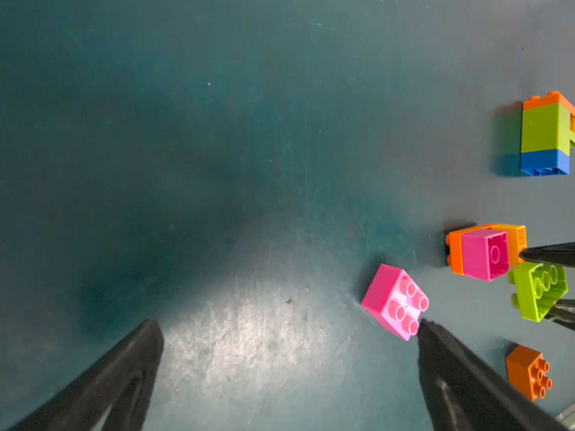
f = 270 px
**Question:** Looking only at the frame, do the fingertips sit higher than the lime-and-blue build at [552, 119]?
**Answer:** Nope.

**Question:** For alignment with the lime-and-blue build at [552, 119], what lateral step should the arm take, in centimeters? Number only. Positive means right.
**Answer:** 26.9

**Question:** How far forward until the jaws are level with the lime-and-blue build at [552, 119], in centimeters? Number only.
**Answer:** 21.1

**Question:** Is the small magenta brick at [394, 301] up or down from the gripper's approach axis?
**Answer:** down

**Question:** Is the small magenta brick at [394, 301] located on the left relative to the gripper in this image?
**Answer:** Nope.

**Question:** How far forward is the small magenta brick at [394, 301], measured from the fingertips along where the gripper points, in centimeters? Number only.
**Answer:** 5.5

